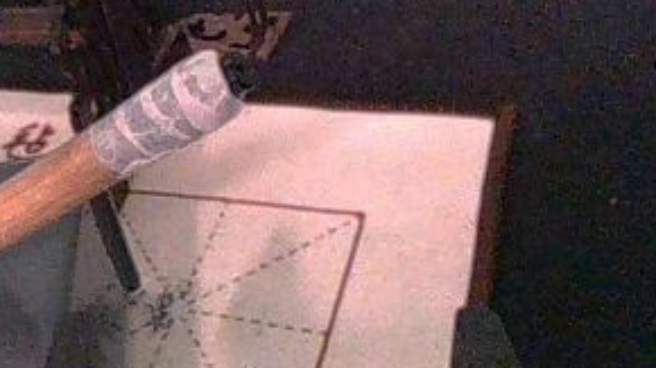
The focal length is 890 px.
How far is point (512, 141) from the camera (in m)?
0.318
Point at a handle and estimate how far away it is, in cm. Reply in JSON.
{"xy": [193, 100], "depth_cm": 16.7}
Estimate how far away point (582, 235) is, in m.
0.280
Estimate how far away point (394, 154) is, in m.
0.323
